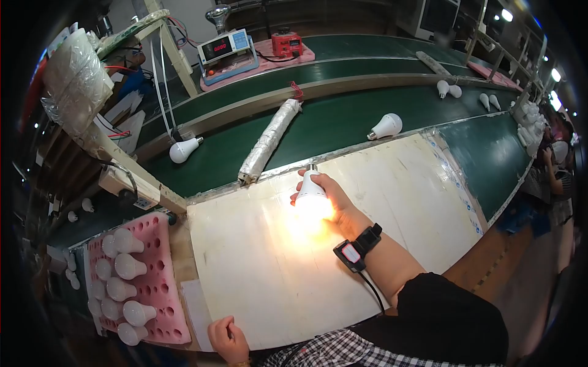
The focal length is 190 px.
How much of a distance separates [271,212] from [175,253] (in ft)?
0.942

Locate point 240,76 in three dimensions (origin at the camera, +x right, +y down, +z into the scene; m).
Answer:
(-0.266, -0.476, 0.704)

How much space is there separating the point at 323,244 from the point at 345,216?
85 mm

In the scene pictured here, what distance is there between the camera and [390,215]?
413 mm

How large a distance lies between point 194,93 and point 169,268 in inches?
28.57

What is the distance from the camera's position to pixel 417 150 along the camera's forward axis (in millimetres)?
487

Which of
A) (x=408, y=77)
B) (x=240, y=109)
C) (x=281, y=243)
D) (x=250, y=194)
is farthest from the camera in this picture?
(x=408, y=77)

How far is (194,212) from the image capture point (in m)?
0.432

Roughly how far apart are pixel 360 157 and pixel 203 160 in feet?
1.564

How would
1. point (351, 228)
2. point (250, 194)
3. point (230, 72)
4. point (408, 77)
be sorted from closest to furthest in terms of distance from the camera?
point (351, 228)
point (250, 194)
point (408, 77)
point (230, 72)

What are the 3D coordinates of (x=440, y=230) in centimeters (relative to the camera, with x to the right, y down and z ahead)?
(36.8, 12.3, 38.2)

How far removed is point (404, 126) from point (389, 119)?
0.352ft

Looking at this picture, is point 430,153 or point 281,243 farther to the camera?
point 430,153

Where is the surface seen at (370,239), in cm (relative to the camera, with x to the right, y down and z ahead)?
(13.3, 10.5, 33.1)

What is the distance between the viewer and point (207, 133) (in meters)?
0.559

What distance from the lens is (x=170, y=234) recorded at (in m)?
0.414

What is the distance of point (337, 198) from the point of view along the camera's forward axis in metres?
0.361

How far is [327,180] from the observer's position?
363mm

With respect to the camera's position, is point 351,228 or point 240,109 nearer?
point 351,228

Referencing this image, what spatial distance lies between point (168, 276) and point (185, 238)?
4.50 inches

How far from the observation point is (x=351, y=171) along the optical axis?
18.37 inches

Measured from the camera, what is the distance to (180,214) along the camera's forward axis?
411mm

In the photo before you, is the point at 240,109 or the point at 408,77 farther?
the point at 408,77
